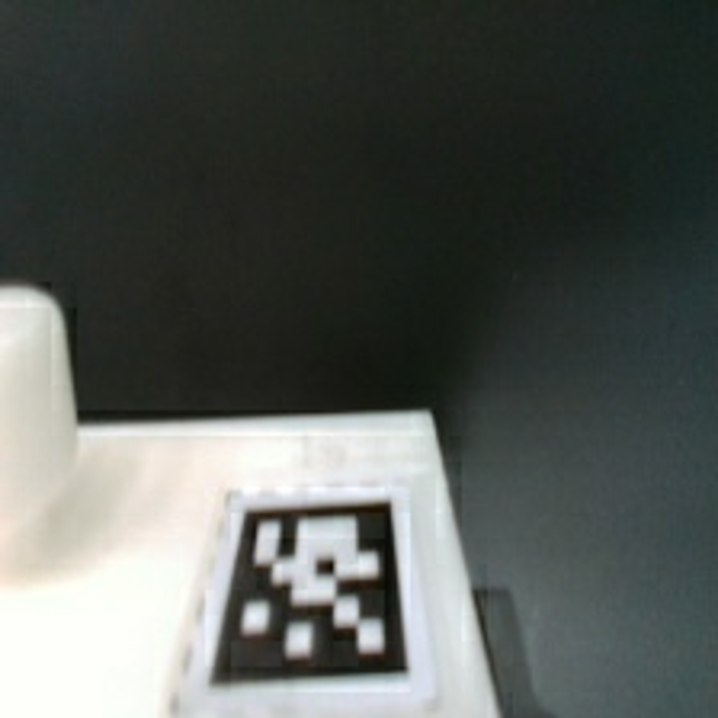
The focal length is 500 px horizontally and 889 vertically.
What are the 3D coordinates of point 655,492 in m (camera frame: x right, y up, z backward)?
(0.060, -0.016, -0.104)

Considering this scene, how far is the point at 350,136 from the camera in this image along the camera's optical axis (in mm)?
91

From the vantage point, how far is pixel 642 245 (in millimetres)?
96

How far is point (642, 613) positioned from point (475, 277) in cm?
5.6

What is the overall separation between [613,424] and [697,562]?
0.027m

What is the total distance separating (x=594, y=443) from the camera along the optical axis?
0.335 feet

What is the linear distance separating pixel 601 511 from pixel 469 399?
0.031m

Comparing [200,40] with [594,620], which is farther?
[594,620]

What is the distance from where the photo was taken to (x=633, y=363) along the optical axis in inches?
3.93

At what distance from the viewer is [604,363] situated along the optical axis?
0.327 ft

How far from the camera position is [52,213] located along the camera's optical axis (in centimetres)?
9.0

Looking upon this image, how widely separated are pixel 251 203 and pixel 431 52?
0.116 feet

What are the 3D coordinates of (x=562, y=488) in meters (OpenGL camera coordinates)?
(0.040, -0.015, -0.103)

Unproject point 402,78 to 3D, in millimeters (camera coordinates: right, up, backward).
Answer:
(7, 27, -90)

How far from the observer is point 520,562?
10.5 centimetres

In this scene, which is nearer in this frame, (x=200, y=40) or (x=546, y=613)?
(x=200, y=40)

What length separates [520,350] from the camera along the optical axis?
0.323ft

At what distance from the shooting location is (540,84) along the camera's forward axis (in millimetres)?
91

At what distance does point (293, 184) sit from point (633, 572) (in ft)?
0.272
